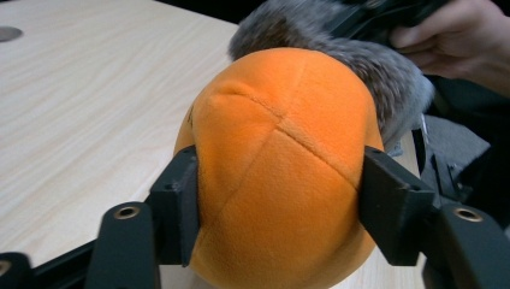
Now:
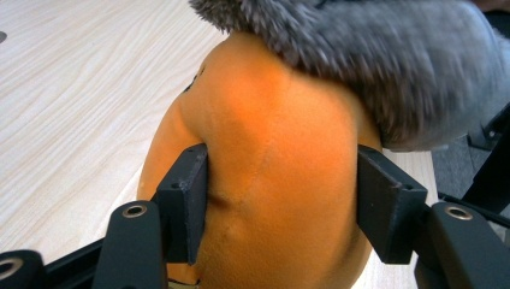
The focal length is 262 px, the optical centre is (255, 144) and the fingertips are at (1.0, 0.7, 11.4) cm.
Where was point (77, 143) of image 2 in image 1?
[89, 143]
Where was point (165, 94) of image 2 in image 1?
[179, 107]
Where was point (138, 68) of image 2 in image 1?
[154, 80]
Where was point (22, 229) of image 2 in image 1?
[25, 222]
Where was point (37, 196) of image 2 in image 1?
[44, 191]
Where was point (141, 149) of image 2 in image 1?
[153, 157]
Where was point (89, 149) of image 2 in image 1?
[101, 151]
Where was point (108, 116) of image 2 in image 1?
[123, 121]
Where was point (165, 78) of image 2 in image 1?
[179, 93]
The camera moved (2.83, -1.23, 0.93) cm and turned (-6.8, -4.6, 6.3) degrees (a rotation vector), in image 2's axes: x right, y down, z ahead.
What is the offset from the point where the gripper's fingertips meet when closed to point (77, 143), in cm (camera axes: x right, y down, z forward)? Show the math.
Same point in image 1: (89, 143)
Lens distortion: small
With the camera's turn undone = (89, 143) rotated by (6.8, 4.6, -6.3) degrees = (116, 129)
Parallax in x = 116 - 77 = 39 px
Pixels from centre = 116 - 255 = -139 px
Depth = (focal length × move right - pixels from centre × move ahead) / parallax = (262 × 2.83 - (-139) × 0.93) / 39 = (741.46 - (-129.27)) / 39 = 870.73 / 39 = 22.3 cm
Right of the camera ≈ -15.3 cm
Down from the camera ≈ -0.1 cm
From the fingertips = (right, down, depth) - fingertips = (-15.3, -0.1, 22.3) - (1.0, 0.7, 11.4) = (-16.3, -0.8, 10.9) cm
Between the fingers? no
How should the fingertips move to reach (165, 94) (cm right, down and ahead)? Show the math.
Same point in image 1: (179, 107)
Lens distortion: small
With the camera's turn undone = (179, 107) rotated by (6.8, 4.6, -6.3) degrees = (195, 83)
Parallax in x = 195 - 165 = 30 px
Pixels from centre = 195 - 255 = -60 px
Depth = (focal length × move right - pixels from centre × move ahead) / parallax = (262 × 2.83 - (-60) × 0.93) / 30 = (741.46 - (-55.8)) / 30 = 797.26 / 30 = 26.6 cm
Right of the camera = (x - centre x) × depth / focal length = (165 - 255) × 26.6 / 262 = -9.1 cm
Down from the camera = (y - centre y) × depth / focal length = (94 - 144) × 26.6 / 262 = -5.1 cm
From the fingertips = (right, down, depth) - fingertips = (-9.1, -5.1, 26.6) - (1.0, 0.7, 11.4) = (-10.1, -5.8, 15.2) cm
Between the fingers? no
